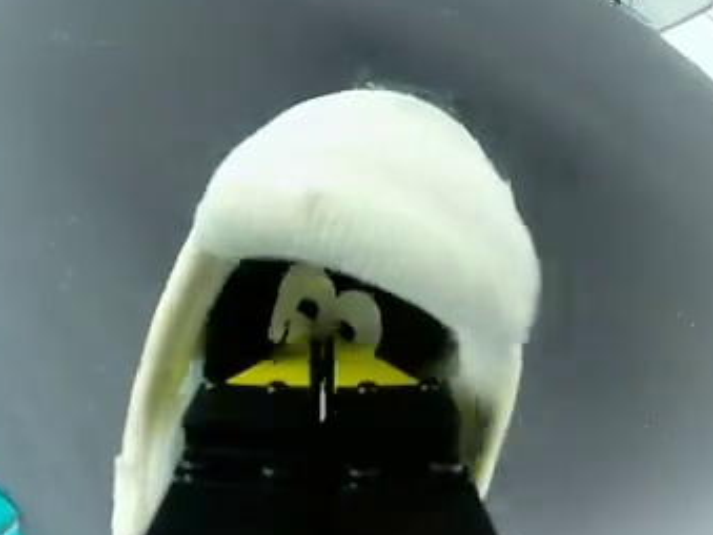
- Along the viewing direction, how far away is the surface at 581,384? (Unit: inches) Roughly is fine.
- 7 in
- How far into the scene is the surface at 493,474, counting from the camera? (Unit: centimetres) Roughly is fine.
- 18 cm
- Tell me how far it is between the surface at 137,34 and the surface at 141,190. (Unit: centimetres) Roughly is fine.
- 7 cm
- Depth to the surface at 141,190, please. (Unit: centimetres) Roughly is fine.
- 16 cm
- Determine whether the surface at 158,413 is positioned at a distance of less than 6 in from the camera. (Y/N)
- Y
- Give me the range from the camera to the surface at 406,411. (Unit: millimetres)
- 85 mm
